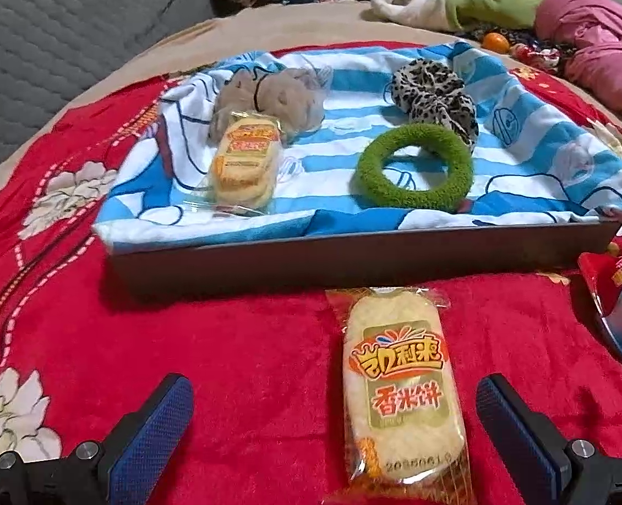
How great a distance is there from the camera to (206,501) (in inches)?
3.81

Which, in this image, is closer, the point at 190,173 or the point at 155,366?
the point at 155,366

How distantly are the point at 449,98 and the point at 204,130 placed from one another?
0.203 metres

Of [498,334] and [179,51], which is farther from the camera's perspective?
[179,51]

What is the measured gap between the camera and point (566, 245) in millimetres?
153

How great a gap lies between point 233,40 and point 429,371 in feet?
2.612

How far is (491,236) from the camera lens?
0.150m

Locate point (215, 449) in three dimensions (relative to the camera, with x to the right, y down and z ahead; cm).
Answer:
(-3.9, 7.5, 11.3)

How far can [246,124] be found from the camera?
0.234 meters

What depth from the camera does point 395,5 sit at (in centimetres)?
81.1

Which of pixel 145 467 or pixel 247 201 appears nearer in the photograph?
pixel 145 467

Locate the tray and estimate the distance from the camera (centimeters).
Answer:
(359, 259), 15.7 centimeters

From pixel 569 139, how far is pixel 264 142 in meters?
0.223

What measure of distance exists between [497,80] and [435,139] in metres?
0.138

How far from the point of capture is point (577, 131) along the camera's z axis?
186mm

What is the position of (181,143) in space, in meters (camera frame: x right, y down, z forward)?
(-0.093, -0.078, 0.223)

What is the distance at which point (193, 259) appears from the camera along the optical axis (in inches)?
6.01

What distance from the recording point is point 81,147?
0.972 feet
